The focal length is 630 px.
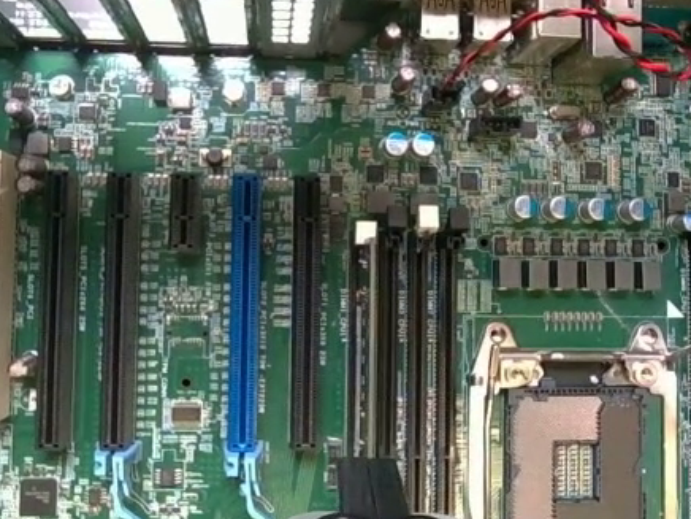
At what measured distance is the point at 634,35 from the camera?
0.20 meters

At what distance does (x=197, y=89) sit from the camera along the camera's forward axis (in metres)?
0.21

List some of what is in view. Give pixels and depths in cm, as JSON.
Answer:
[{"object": "socket", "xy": [580, 453], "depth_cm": 22.4}]

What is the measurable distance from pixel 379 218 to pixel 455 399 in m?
0.07

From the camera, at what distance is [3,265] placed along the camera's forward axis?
19.4 cm

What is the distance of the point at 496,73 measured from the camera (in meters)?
0.23

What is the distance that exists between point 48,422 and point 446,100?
0.545ft

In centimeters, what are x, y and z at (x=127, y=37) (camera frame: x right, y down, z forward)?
(-7.2, -7.3, 20.0)

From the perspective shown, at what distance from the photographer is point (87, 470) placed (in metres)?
0.20

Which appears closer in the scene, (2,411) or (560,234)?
(2,411)

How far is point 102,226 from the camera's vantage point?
0.679 feet

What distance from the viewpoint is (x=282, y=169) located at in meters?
0.21

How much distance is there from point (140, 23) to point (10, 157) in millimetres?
60

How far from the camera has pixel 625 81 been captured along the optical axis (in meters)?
0.22

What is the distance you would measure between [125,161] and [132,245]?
29mm

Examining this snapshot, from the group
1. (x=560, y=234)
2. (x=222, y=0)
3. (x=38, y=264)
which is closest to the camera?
(x=222, y=0)

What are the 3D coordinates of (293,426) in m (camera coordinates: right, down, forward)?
(-0.017, 0.054, 0.204)
